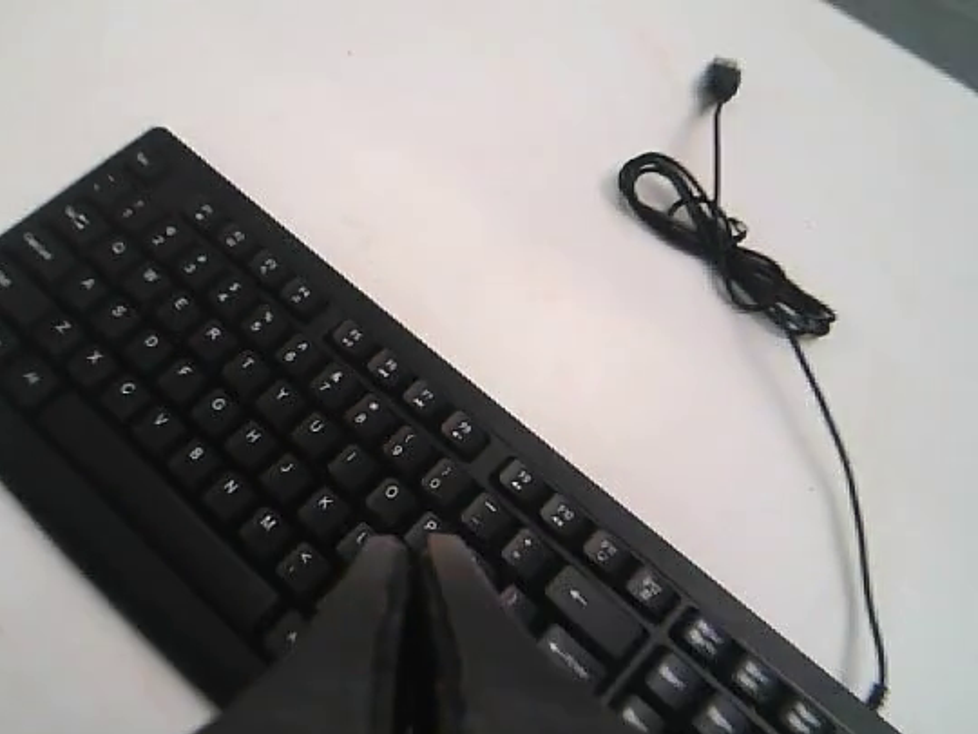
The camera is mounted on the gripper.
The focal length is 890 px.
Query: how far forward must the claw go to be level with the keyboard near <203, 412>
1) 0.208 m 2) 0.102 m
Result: 1) 0.208 m
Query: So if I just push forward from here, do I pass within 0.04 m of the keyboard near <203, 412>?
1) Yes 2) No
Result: 2) No
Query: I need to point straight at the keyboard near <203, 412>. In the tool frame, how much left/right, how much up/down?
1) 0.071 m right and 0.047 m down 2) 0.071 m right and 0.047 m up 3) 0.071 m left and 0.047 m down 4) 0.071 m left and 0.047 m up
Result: 3) 0.071 m left and 0.047 m down
